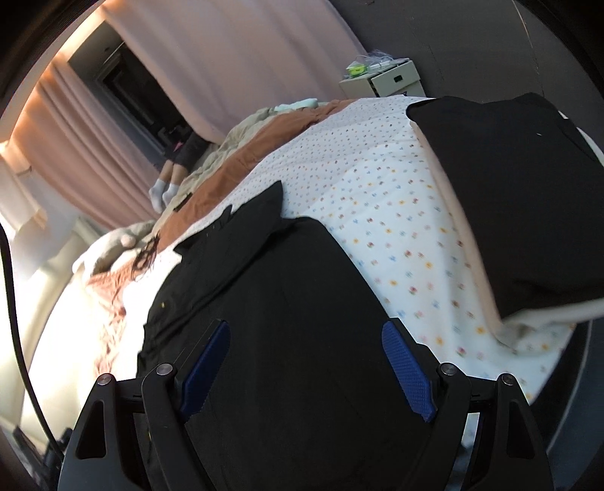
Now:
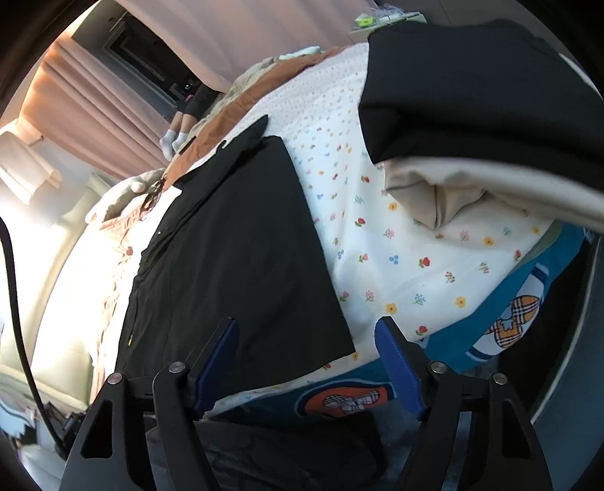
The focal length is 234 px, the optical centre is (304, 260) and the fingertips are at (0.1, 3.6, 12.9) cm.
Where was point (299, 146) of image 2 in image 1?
[351, 239]
